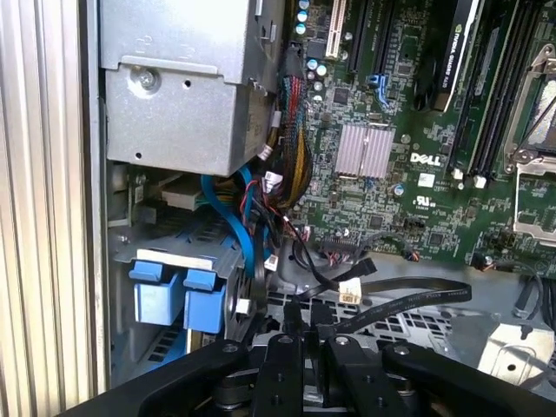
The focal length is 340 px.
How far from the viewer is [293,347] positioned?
0.353ft

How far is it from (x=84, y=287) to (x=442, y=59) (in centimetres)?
25.0

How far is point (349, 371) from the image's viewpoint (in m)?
0.092

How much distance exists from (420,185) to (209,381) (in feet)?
0.860

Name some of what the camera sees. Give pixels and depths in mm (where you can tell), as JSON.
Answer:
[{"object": "green motherboard", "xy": [407, 131], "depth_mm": 292}, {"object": "flat black disk wire", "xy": [417, 296]}]

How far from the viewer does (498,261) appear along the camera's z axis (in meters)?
0.316

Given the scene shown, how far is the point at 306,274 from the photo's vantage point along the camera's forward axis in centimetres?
34.8

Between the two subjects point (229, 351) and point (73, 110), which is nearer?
point (229, 351)

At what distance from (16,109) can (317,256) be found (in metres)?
0.253

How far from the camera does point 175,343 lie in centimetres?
29.1

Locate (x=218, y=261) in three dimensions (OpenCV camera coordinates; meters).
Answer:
(-0.036, 0.029, 0.204)

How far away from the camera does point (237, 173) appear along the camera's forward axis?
9.63 inches

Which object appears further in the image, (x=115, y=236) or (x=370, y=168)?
(x=370, y=168)

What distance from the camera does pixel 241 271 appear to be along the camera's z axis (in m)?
0.235

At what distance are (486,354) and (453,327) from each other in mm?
44

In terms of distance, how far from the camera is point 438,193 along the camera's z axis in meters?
0.305

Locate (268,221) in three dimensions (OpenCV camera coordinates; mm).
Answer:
(-7, 6, 242)
